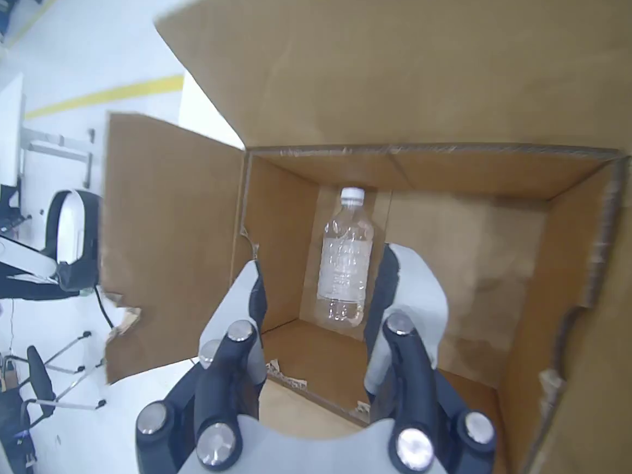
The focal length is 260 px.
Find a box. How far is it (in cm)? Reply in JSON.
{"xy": [419, 70], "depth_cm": 13.9}
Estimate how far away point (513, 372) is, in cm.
25.9
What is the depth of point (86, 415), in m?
2.428
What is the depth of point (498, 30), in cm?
10.8
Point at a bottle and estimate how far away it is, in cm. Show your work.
Pixel: (344, 260)
Edge pixels: (337, 323), (355, 187)
Size in pixels = sqrt((355 - 337)^2 + (323 - 187)^2) = 137 px
True size: about 17.9 cm
Depth = focal length * true size / size in pixels = 260 * 17.9 / 137 = 34.0 cm
